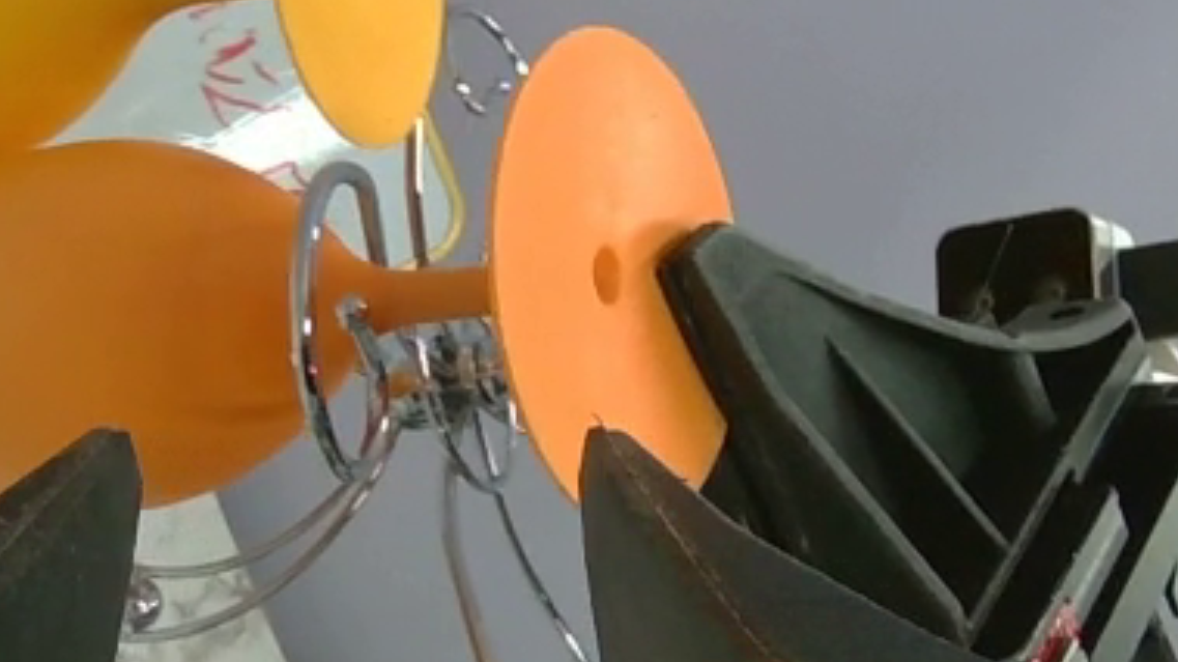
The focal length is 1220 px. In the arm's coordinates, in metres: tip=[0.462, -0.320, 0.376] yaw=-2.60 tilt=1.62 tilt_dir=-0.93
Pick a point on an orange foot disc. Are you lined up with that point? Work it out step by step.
Orange foot disc: at (607, 169)
Where the gripper would land if lowered vertically: left of the image
Offset right in the image: about 0.014 m
Offset up in the image: about 0.055 m
Image right, in the arm's axes = (cos(yaw), sin(yaw)) = (cos(-2.60), sin(-2.60)) = (-0.857, -0.516)
Image up, in the arm's axes = (-sin(yaw), cos(yaw)) = (0.516, -0.857)
Move = offset right * image right + offset up * image up = 0.014 * (-0.857, -0.516) + 0.055 * (0.516, -0.857) = (0.016, -0.054) m
New position = tip + move = (0.462, -0.320) + (0.016, -0.054) = (0.478, -0.374) m
Length of the move = sqrt(0.016^2 + (-0.054)^2) = 0.056 m
Lined up (within 0.02 m)? 0.056 >= 0.02, so no
